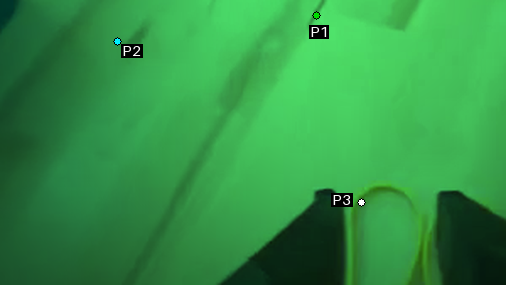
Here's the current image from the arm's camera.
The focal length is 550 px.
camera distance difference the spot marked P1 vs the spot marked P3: 5.1 centimeters.
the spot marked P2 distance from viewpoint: 29.0 centimeters.
